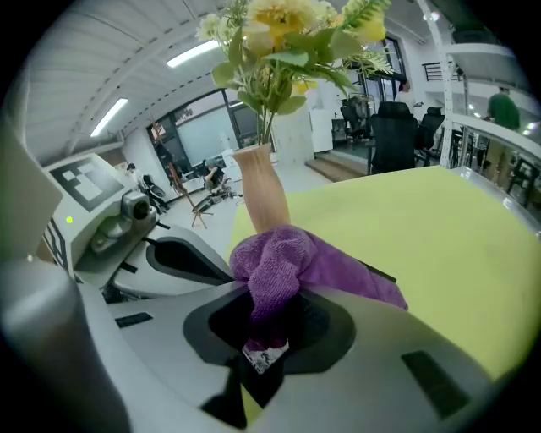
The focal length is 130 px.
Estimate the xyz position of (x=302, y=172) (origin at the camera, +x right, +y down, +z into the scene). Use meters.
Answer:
(0.695, -0.954, 2.686)

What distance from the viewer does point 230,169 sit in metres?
3.152

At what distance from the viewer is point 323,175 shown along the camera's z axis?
232.8cm

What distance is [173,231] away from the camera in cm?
11.3

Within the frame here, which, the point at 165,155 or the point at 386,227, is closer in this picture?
the point at 386,227

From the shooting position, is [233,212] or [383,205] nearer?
[383,205]

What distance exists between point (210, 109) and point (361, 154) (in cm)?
394.7

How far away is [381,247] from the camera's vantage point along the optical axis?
0.147 m

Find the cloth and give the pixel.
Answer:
(287, 262)

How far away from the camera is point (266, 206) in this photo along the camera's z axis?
15.2cm

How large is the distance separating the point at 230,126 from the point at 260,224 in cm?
397.1

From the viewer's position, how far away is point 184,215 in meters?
2.460

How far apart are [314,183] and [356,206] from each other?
2.106 m

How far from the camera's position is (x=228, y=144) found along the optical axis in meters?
2.866

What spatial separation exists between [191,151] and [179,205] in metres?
1.650

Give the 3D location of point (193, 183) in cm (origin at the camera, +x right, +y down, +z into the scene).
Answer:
(-227.8, -96.4, 341.7)

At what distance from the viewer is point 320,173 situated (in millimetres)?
2406

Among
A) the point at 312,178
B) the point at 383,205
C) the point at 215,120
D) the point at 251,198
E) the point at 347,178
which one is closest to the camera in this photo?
the point at 251,198
